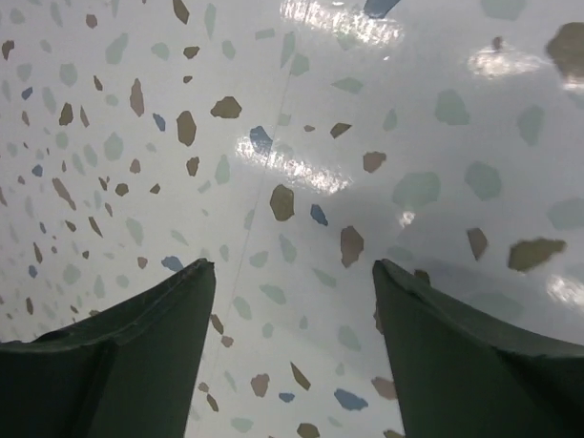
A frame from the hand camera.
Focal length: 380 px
From the look of it, the spot at (x=419, y=341) is 0.10 meters from the camera.
A string stretched from the spot at (x=482, y=155) to the spot at (x=118, y=85) would measure 0.20 meters.
The range from the camera to the spot at (x=493, y=262) is 0.15 meters.
The spot at (x=426, y=32) sits 0.14 meters from the camera.
Depth-wise, of the spot at (x=118, y=85) and the spot at (x=482, y=155), the nearer is the spot at (x=482, y=155).
Looking at the spot at (x=278, y=376) and the spot at (x=430, y=318), what sits nearer the lens is the spot at (x=430, y=318).
The 3D distance between the spot at (x=278, y=376) and the spot at (x=426, y=32) comes to 0.19 meters.
